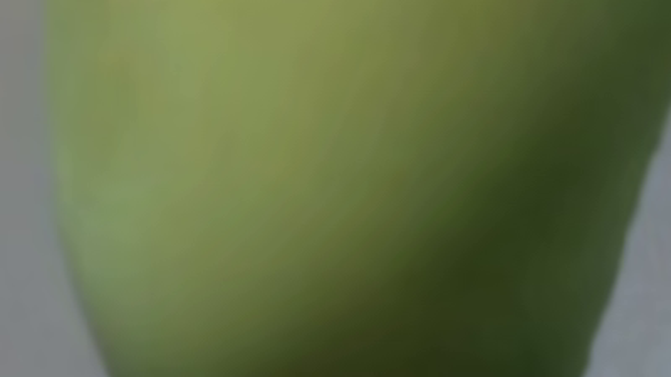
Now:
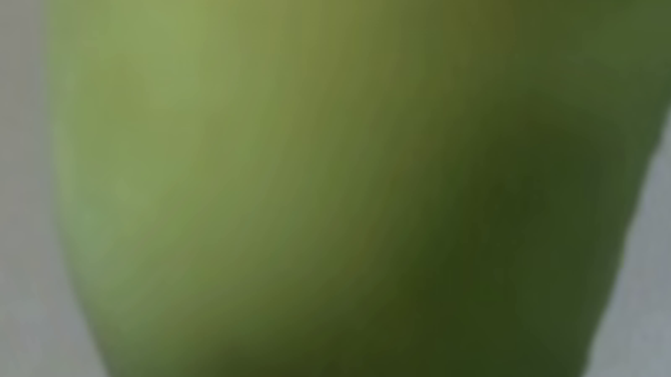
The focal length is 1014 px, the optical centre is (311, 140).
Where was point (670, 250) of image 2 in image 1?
out of view
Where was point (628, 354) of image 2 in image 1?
out of view
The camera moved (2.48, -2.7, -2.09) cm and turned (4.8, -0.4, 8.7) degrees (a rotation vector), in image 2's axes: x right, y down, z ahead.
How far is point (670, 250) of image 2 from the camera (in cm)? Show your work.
Same point in image 1: out of view, so can't triangulate
Estimated depth ~ 28.0 cm
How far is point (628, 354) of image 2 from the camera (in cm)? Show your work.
Same point in image 1: out of view, so can't triangulate
Estimated depth ~ 28.7 cm
